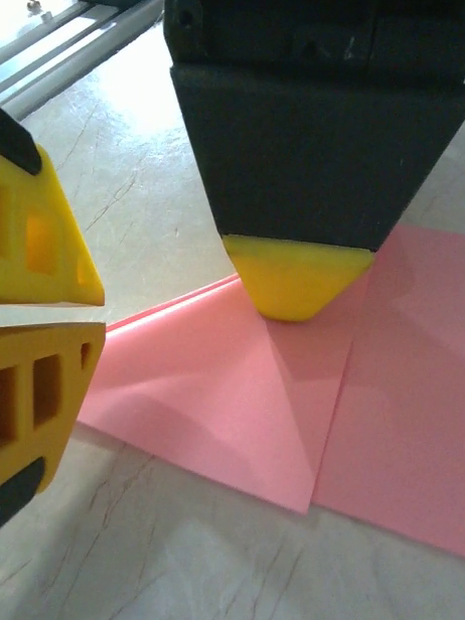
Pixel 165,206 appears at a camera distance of 15.8 cm.
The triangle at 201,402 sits 11.2 cm from the camera.
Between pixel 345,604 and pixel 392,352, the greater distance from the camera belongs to pixel 392,352.
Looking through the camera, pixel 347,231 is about 8.6 cm away.
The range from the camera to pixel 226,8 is 7.7 cm.
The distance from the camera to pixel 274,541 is 9.2 cm.
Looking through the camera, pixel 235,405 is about 11.1 cm away.
